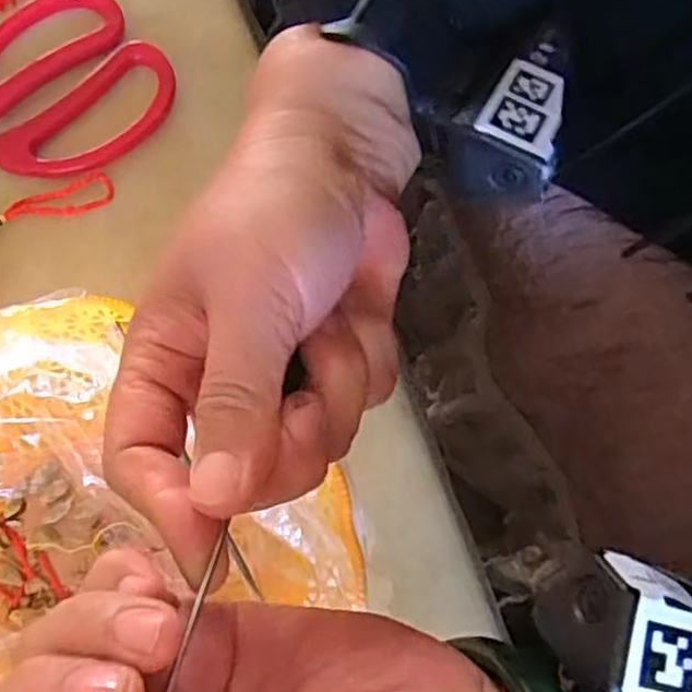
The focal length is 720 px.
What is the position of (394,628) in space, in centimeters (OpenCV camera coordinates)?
(1.1, 7.6, 21.1)

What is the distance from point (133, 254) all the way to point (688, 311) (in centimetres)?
35.8

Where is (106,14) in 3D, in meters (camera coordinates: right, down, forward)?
(-0.125, -0.175, 0.351)

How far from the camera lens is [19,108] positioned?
0.336m

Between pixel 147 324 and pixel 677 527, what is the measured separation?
1.257ft

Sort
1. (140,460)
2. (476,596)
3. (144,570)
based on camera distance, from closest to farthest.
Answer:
1. (144,570)
2. (140,460)
3. (476,596)

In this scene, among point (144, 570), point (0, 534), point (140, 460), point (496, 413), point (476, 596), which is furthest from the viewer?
point (496, 413)

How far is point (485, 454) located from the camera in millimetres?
672

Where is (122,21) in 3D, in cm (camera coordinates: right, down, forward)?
(-11.7, -17.1, 35.3)

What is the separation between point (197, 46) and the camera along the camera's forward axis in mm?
357

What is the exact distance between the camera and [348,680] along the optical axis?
0.192 meters

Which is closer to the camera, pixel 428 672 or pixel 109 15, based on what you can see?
pixel 428 672

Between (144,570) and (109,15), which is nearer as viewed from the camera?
(144,570)

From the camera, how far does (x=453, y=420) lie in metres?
0.669

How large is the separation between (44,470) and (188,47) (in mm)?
222

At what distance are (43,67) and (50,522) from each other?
226 mm

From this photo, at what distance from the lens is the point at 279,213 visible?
20.2 centimetres

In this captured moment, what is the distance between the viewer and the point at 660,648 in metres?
0.195

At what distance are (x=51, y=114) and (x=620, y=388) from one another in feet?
1.295

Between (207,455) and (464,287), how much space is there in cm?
49.8

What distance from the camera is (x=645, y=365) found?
1.680ft

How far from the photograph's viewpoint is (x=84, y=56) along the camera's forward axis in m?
0.347

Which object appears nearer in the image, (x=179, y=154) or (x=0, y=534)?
(x=0, y=534)
